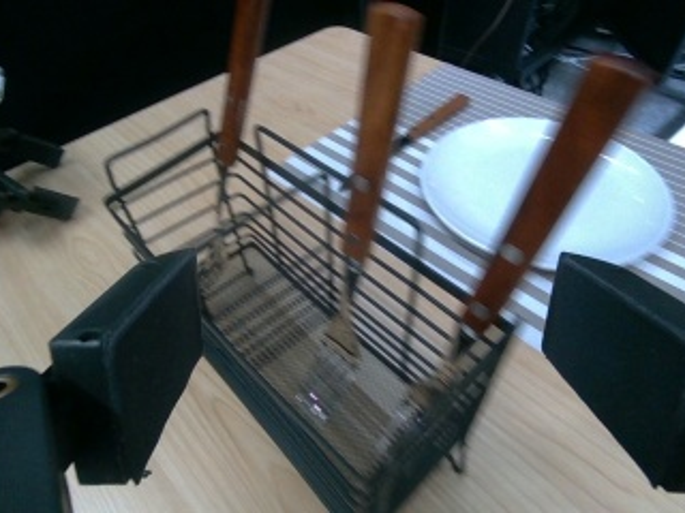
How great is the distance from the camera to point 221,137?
0.256 m

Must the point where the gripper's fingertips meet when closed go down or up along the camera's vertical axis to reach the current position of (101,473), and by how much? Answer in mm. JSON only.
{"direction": "down", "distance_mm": 26}

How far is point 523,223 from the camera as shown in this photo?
14.6 cm

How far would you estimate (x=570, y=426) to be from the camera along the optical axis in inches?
11.01

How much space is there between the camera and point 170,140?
500mm

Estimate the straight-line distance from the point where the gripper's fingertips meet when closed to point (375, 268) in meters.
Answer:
0.257

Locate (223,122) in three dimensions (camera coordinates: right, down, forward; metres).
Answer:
(-0.065, -0.073, 0.252)

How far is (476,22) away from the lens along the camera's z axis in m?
1.530

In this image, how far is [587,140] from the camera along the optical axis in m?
0.125

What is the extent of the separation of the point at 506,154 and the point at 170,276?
427 mm

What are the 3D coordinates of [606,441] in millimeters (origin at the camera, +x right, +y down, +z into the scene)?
(153, 107, 273)

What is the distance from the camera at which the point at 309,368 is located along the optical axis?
0.307m

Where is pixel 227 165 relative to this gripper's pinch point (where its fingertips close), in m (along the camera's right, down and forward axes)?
(-0.071, -0.058, 0.151)

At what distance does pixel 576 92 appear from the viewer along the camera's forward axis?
0.122 meters

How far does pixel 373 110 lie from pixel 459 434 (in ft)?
0.550

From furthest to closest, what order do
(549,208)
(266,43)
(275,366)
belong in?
(266,43) > (275,366) > (549,208)

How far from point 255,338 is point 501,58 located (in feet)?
5.275

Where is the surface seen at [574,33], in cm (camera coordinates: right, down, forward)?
(89.9, -86.8, 182.2)

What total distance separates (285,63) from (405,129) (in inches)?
8.74

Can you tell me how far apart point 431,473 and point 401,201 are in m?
0.233

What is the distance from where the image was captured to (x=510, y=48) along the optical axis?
157.8cm

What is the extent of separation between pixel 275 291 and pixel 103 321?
0.286 m

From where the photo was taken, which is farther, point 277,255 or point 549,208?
point 277,255

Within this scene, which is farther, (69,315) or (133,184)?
(69,315)

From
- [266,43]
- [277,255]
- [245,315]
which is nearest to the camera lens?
[245,315]

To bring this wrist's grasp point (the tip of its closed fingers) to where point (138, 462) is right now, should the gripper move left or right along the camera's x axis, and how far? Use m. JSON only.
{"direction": "left", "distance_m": 0.037}

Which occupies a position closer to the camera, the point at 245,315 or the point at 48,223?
the point at 245,315
